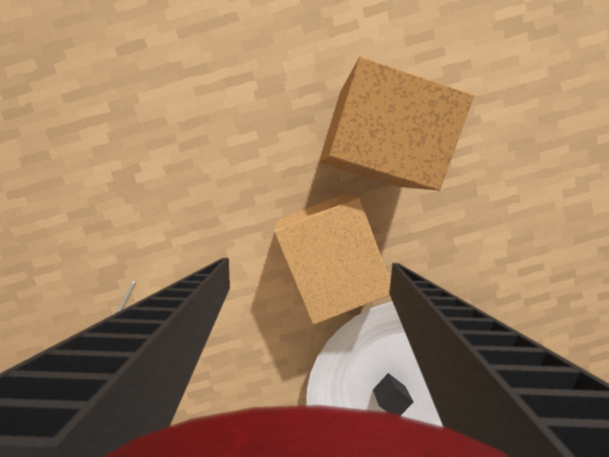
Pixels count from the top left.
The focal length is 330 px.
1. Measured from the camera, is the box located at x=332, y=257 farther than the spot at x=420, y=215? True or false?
false
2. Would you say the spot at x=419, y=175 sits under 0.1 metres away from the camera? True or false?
false
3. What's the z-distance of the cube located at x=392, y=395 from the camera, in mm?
329 millimetres
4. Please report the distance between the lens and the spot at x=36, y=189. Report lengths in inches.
12.4 inches
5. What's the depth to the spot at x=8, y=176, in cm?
31.2 centimetres
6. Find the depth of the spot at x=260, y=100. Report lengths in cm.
30.8 centimetres
